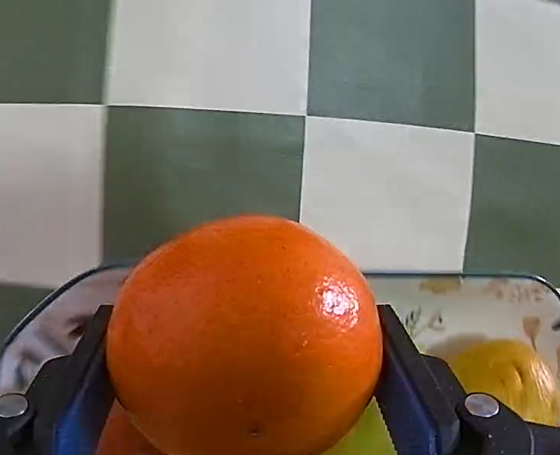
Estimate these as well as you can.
Depth-wise, how much farther is the patterned plate at [529, 298] than point [458, 417] in centimetres? Just the number.
11.7

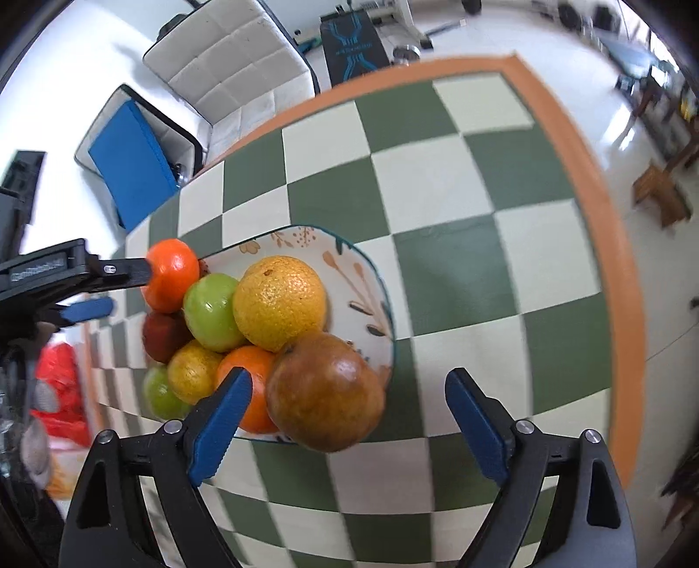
Depth-wise, how much farther is point [272, 217] than the orange at [173, 275] in centimetres? Just the number.
5.0

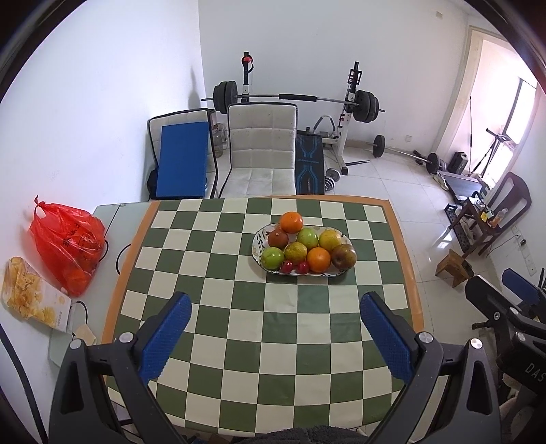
Depth-wise, how much farther is the checkered table at [239, 341] than point [282, 389] in centimetres? Just the number.
6.7

